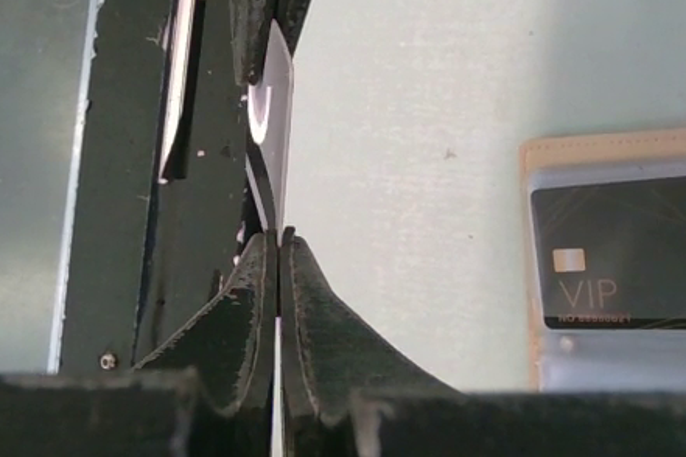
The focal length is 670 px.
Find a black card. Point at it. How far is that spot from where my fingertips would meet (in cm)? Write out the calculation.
Where the fingertips would meet: at (278, 250), depth ≈ 14.9 cm
Black card: at (675, 252), depth ≈ 23.4 cm
Forward = object depth - fingertip depth = 23.4 - 14.9 = 8.5 cm
Right of the fingertips ≈ 13.9 cm
Down from the fingertips ≈ 1.1 cm
Straight-line distance = √(forward² + right² + down²) = √(8.5² + 13.9² + 1.1²) = 16.3 cm
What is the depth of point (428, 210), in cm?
29.4
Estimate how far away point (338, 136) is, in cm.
32.0
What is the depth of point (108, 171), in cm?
38.6
